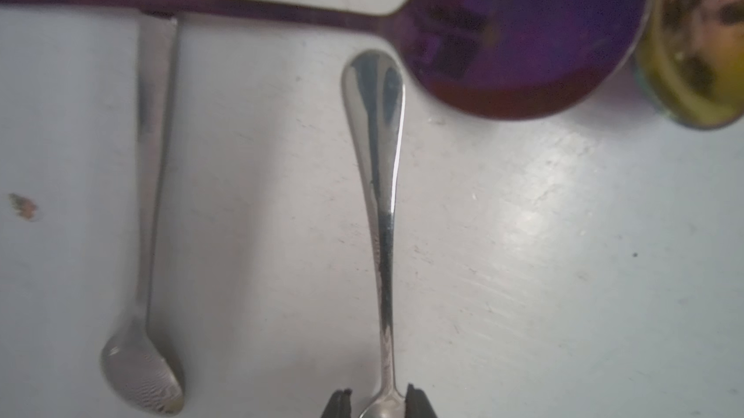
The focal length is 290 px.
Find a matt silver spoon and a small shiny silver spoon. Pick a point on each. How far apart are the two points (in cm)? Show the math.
Matt silver spoon: pixel (152, 175), depth ≈ 10.6 cm
Small shiny silver spoon: pixel (377, 175), depth ≈ 9.8 cm
Gap across the image ≈ 8.1 cm
Depth gap = 10.6 - 9.8 = 0.8 cm
Distance = √(gap across the image² + depth gap²) = √(8.1² + 0.8²) = 8.1 cm
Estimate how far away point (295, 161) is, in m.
0.10
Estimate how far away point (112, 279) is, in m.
0.12
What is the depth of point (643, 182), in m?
0.09
